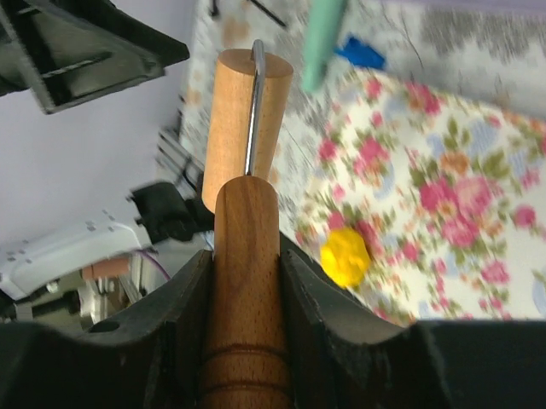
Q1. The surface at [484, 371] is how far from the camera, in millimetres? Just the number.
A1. 32

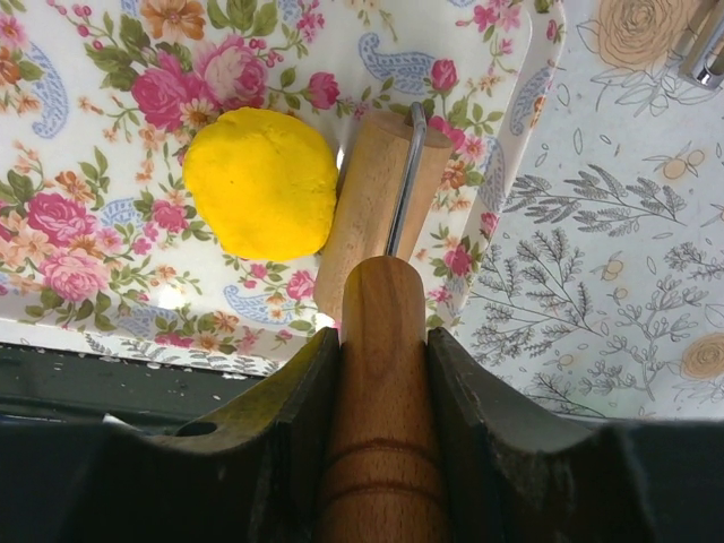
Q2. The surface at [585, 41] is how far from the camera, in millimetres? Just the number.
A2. 212

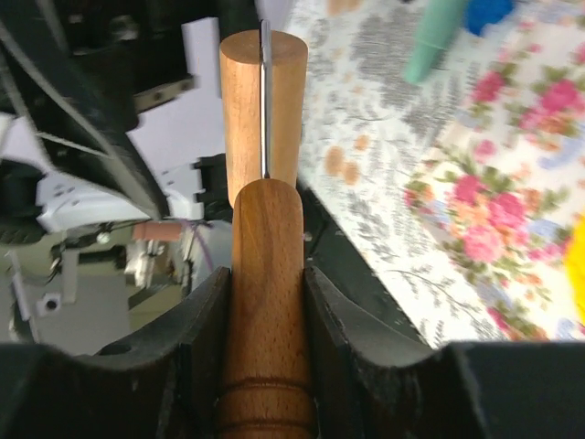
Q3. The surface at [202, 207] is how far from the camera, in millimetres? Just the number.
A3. 502

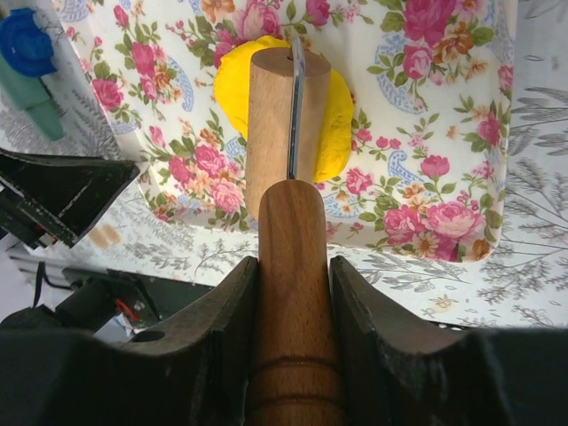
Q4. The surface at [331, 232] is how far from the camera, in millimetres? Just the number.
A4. 276

